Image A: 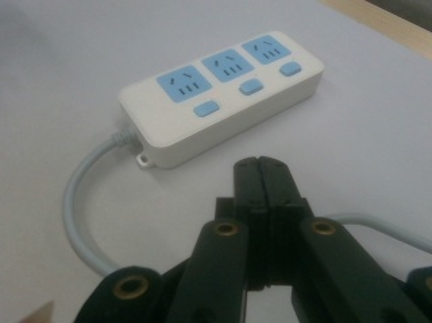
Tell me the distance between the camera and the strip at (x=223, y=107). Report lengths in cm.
The camera is separated from the strip at (x=223, y=107) by 22.1cm.
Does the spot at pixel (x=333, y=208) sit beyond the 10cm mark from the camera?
Yes.
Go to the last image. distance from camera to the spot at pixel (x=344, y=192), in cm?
The image puts the spot at pixel (x=344, y=192) at a depth of 21.4cm.
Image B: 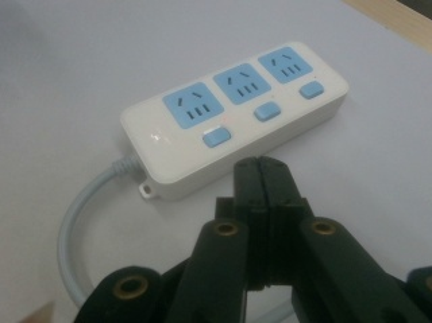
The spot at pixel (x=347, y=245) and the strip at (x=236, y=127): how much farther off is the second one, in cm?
Compared with the spot at pixel (x=347, y=245), the strip at (x=236, y=127) is farther from the lens by 13.8cm.
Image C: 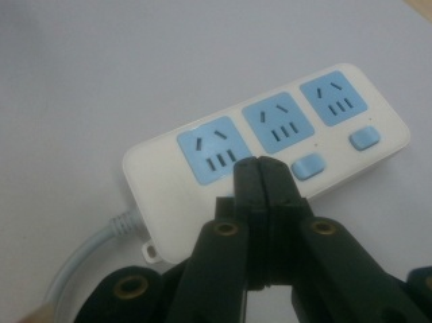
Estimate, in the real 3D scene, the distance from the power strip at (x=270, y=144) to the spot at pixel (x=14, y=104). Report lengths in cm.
The direct distance between the power strip at (x=270, y=144) and the spot at pixel (x=14, y=104) works out to 17.7cm.
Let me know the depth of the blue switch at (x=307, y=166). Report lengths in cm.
Along the camera's viewing axis, the blue switch at (x=307, y=166) is 16.2cm out.
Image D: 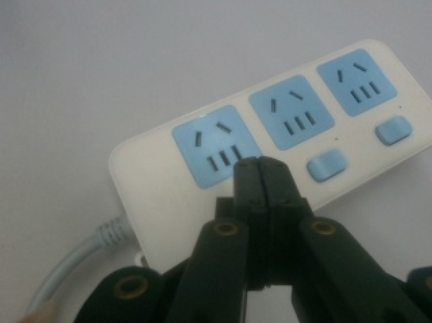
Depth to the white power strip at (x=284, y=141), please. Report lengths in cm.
The distance from the camera to the white power strip at (x=284, y=141) is 14.2cm.
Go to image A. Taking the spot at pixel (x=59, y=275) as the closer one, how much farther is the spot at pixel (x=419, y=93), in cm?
The additional distance from the camera to the spot at pixel (x=419, y=93), beyond the spot at pixel (x=59, y=275), is 9.1cm.
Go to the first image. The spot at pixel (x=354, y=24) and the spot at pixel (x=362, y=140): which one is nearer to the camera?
Of the spot at pixel (x=354, y=24) and the spot at pixel (x=362, y=140), nearest the camera position is the spot at pixel (x=362, y=140).
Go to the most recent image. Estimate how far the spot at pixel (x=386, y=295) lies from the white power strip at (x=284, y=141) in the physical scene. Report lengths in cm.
Measured in 3D, the distance from the white power strip at (x=284, y=141) to the spot at pixel (x=386, y=295) is 9.8cm.
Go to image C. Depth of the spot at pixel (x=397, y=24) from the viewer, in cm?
From the look of it, the spot at pixel (x=397, y=24) is 25.3cm from the camera.
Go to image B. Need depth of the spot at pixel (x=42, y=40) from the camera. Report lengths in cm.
The camera sees the spot at pixel (x=42, y=40) at a depth of 28.9cm.
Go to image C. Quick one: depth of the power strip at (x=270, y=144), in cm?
The distance between the camera and the power strip at (x=270, y=144) comes out to 16.8cm.
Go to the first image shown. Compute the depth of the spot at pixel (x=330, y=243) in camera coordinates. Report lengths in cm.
The camera depth at the spot at pixel (x=330, y=243) is 6.5cm.
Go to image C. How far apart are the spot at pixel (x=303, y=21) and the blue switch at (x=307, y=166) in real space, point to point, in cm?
The estimated distance from the blue switch at (x=307, y=166) to the spot at pixel (x=303, y=21) is 15.4cm.
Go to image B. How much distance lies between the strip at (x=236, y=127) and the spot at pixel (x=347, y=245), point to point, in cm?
The real-world distance between the strip at (x=236, y=127) and the spot at pixel (x=347, y=245) is approximately 14.5cm.
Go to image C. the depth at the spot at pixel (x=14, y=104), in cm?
The spot at pixel (x=14, y=104) appears at a camera distance of 20.8cm.
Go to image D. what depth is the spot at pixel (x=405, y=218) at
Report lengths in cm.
From where the picture was taken, the spot at pixel (x=405, y=218) is about 16.0cm away.
